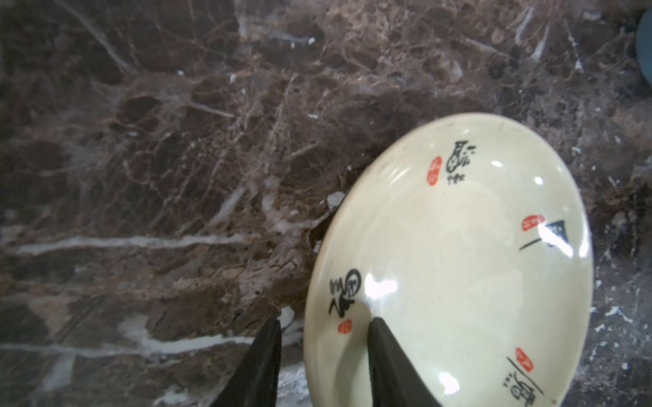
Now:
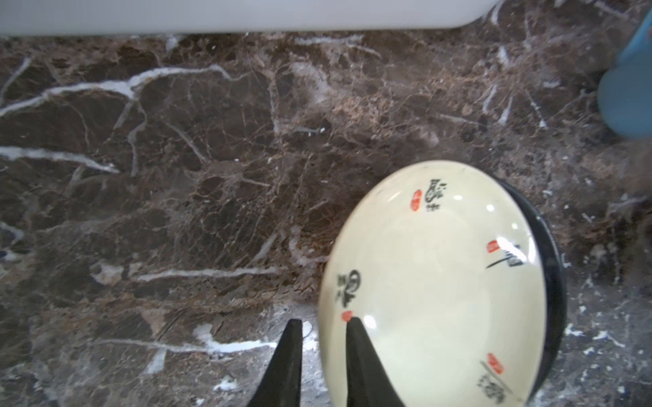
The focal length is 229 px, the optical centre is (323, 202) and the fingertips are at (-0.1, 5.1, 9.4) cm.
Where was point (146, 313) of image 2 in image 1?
[37, 304]
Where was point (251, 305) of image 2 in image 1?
[207, 287]
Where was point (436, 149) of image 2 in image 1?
[459, 84]
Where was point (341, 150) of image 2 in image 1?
[338, 74]
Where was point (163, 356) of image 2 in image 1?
[70, 364]
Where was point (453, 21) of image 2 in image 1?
out of view
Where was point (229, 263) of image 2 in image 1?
[171, 228]
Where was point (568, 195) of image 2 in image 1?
[597, 154]
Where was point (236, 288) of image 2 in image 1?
[183, 264]
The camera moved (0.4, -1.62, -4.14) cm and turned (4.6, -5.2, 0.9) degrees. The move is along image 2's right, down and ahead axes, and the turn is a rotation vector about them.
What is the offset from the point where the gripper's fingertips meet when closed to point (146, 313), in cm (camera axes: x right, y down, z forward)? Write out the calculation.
Match in image 1: (37, 304)
Lens distortion: small
Without the rotation = (37, 304) rotated by (-4.6, 5.2, -0.9) degrees = (77, 319)
Shift in x = 77 - 146 = -69 px
Pixels from centre = 77 - 323 = -246 px
Depth = (focal length · move right - pixels from centre · move ahead) / shift = (229 · 0.4 - (-246) · (-4.14)) / (-69) = (91.6 - 1018.44) / (-69) = -926.84 / (-69) = 13.4 cm
Right of the camera ≈ -10.4 cm
Down from the camera ≈ 6.1 cm
From the fingertips = (right, down, depth) - fingertips = (-10.4, 6.1, 13.4) - (-0.1, 5.1, 9.4) = (-10.3, 1.0, 4.0) cm
Between the fingers? no
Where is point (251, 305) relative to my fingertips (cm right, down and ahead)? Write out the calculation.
Match in image 1: (207, 287)
Lens distortion: small
Without the rotation = (207, 287) rotated by (-4.6, 5.2, -0.9) degrees = (230, 306)
Shift in x = 230 - 251 = -21 px
Pixels from centre = 230 - 323 = -93 px
Depth = (focal length · move right - pixels from centre · move ahead) / shift = (229 · 0.4 - (-93) · (-4.14)) / (-21) = (91.6 - 385.02) / (-21) = -293.42 / (-21) = 14.0 cm
Right of the camera ≈ -4.4 cm
Down from the camera ≈ 5.9 cm
From the fingertips = (right, down, depth) - fingertips = (-4.4, 5.9, 14.0) - (-0.1, 5.1, 9.4) = (-4.3, 0.8, 4.6) cm
Between the fingers? no
